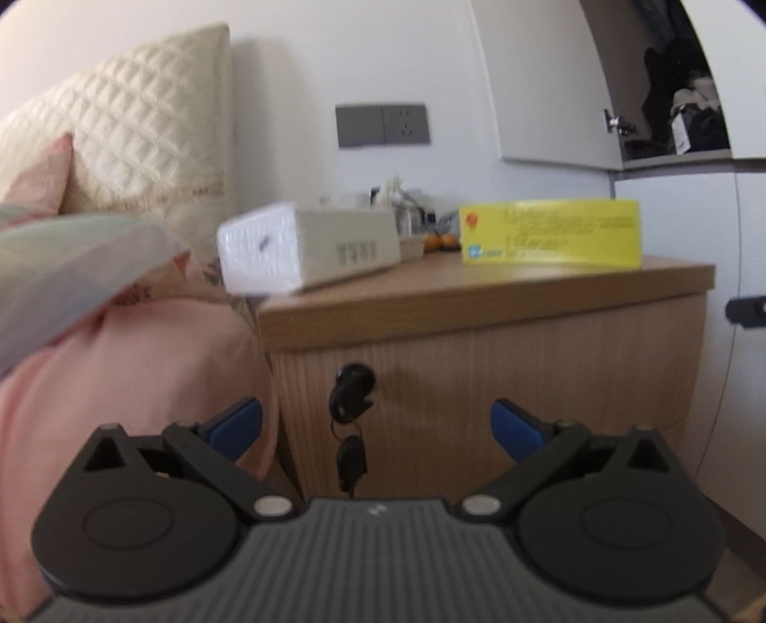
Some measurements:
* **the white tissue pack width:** 50 millimetres
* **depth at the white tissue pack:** 221 millimetres
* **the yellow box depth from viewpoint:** 248 millimetres
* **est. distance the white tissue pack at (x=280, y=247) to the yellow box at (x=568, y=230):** 218 millimetres
